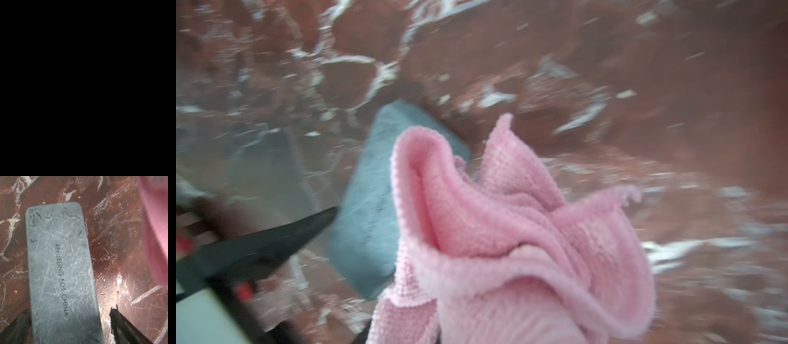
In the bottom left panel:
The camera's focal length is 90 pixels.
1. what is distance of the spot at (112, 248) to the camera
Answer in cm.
About 14.8 centimetres.
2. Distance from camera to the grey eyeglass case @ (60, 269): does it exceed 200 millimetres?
no
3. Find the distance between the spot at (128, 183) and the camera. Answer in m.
The camera is 0.177 metres from the spot at (128, 183).
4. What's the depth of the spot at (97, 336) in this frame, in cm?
About 8.9 centimetres from the camera.
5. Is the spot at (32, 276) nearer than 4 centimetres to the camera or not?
no
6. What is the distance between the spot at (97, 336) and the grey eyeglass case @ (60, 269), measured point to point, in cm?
Straight line: 6.7 centimetres.
